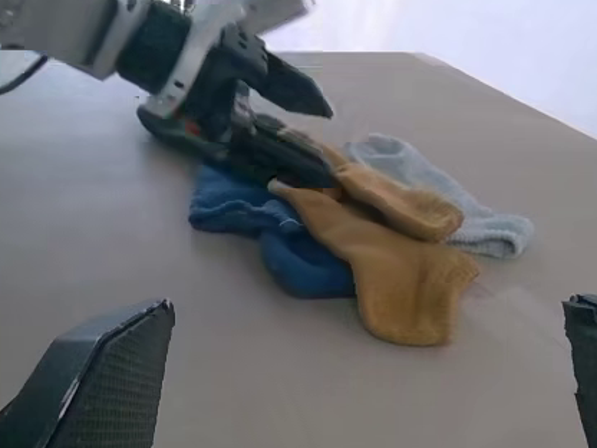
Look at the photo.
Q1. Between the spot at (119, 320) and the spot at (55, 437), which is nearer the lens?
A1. The closer one is the spot at (55, 437).

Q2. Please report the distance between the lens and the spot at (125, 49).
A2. Estimated at 12.8 inches.

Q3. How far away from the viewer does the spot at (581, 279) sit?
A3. 15.7 inches.

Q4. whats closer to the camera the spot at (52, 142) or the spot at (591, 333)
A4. The nearer one is the spot at (591, 333).

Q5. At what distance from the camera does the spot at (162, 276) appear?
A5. Somewhere near 12.8 inches.

